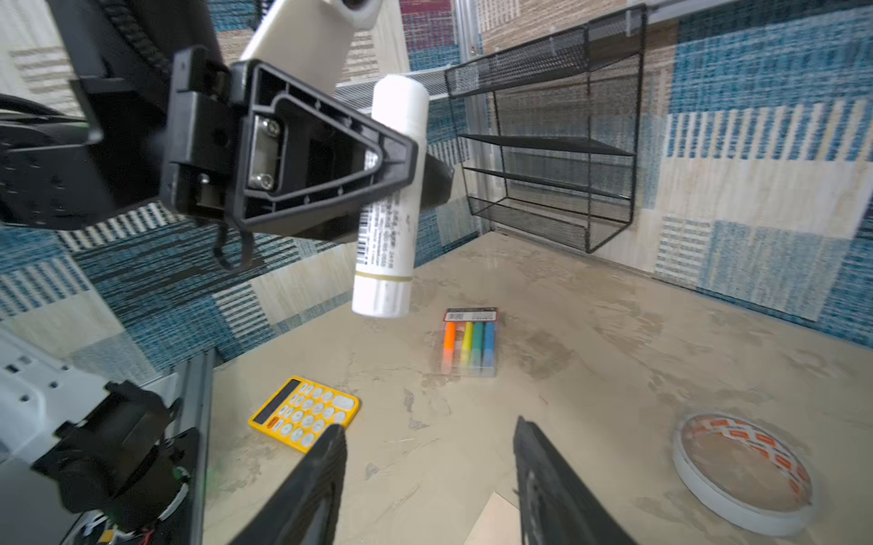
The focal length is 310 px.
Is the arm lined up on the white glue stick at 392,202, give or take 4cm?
Nope.

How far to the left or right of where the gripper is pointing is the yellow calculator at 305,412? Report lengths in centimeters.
Left by 17.1cm.

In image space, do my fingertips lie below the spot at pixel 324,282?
Yep.

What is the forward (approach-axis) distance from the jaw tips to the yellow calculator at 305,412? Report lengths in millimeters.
235mm.

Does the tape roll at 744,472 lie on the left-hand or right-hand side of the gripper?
Right.

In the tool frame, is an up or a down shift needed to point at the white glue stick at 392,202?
Up.

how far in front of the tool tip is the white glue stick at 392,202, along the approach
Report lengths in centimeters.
5.8cm.

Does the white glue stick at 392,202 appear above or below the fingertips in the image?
Above.

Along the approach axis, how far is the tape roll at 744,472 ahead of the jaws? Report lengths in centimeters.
10.7cm.

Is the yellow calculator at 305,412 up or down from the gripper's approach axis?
Down.

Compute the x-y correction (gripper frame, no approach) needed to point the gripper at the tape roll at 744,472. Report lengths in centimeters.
Right by 28.8cm, down by 19.4cm.

